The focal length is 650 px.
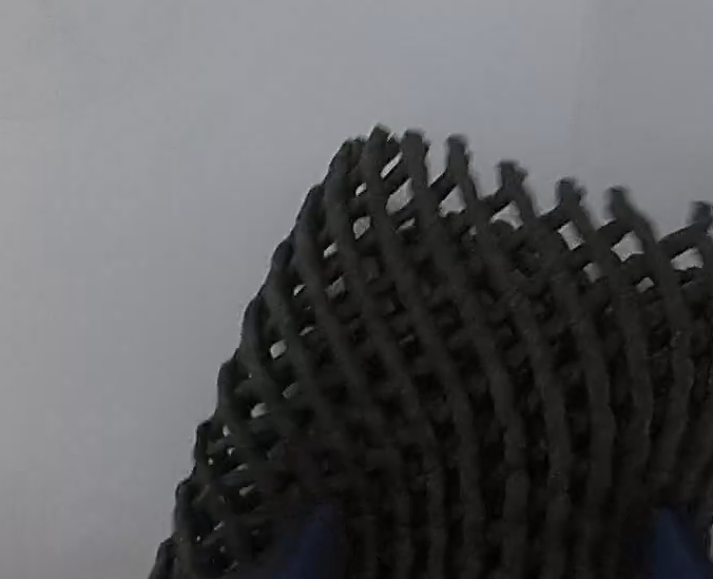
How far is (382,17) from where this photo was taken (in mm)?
187

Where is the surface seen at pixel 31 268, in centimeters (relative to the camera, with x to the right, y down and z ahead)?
(-9.8, -0.9, 17.7)

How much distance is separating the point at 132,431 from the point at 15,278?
0.222 feet

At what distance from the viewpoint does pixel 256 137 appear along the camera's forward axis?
176 millimetres

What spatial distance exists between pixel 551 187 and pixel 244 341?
8.3cm

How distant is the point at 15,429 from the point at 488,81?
0.519ft

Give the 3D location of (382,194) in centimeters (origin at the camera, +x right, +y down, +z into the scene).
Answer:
(0.4, -1.8, 12.1)

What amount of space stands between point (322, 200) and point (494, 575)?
0.07m

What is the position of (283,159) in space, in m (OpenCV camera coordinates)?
(-0.020, -0.034, 0.171)

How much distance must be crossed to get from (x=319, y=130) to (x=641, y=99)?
8.7 centimetres

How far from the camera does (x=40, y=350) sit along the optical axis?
164 mm

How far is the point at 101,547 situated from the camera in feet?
0.46

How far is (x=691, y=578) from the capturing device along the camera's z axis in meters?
0.07

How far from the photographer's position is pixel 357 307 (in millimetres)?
112

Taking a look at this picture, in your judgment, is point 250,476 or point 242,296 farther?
point 242,296

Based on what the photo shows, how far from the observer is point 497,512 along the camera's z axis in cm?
9.7

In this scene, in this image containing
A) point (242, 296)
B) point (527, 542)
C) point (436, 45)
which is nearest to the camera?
point (527, 542)

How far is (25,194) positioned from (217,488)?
134mm

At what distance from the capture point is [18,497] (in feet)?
0.49

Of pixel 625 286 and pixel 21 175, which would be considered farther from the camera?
pixel 21 175

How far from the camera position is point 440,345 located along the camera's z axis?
0.344ft

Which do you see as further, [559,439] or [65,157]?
[65,157]

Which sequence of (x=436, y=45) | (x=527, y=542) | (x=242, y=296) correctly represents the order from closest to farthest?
(x=527, y=542)
(x=242, y=296)
(x=436, y=45)
